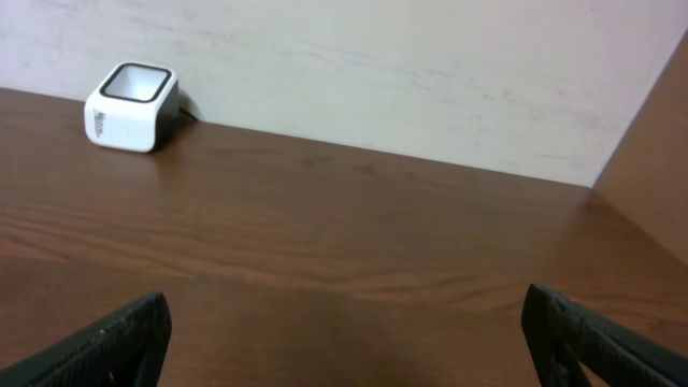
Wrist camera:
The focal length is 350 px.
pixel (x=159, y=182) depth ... 41.2 cm
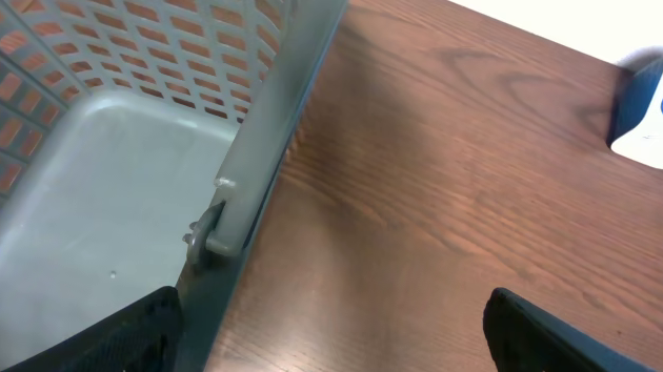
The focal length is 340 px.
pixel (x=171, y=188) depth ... 35.7 cm
